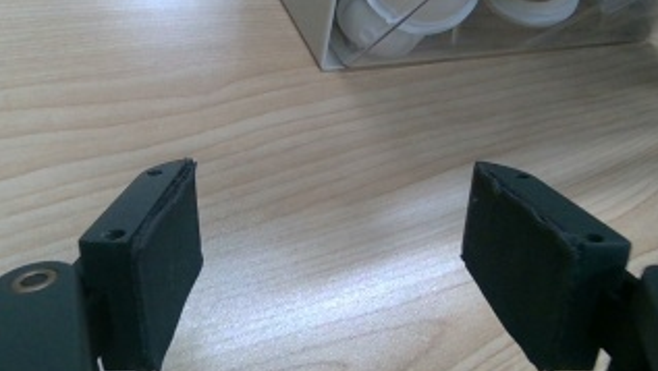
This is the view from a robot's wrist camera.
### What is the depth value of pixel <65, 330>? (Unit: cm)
5.8cm

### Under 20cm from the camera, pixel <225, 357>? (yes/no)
yes

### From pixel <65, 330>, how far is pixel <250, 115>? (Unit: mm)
140mm

